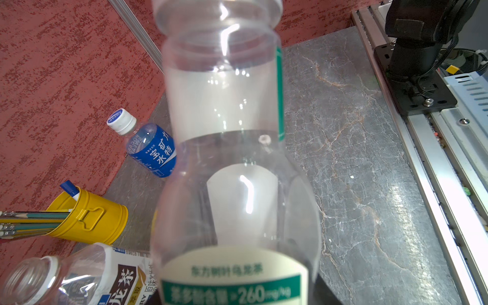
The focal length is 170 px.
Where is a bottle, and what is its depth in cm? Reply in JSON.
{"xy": [150, 144], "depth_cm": 26.1}
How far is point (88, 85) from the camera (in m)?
0.52
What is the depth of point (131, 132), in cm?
25.1
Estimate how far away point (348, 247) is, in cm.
23.4
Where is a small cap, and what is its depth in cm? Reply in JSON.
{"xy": [121, 121], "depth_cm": 23.8}
